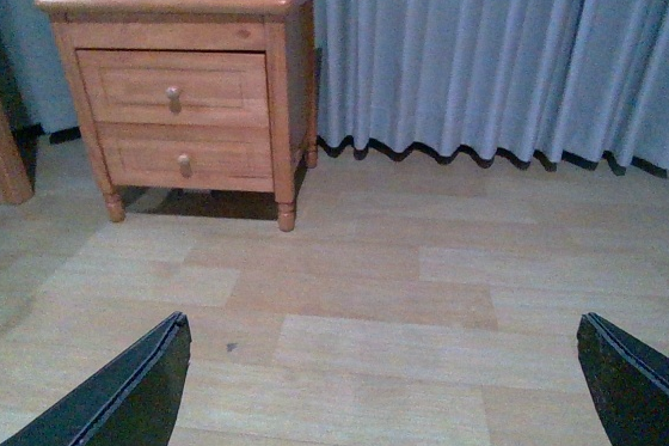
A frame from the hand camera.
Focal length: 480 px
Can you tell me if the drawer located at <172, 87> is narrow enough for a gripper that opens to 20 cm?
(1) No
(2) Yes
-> (2)
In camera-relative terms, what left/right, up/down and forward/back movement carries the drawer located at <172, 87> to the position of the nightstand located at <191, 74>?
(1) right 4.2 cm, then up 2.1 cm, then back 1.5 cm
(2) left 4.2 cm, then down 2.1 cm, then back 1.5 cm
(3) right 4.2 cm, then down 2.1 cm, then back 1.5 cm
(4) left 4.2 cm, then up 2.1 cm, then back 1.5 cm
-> (1)
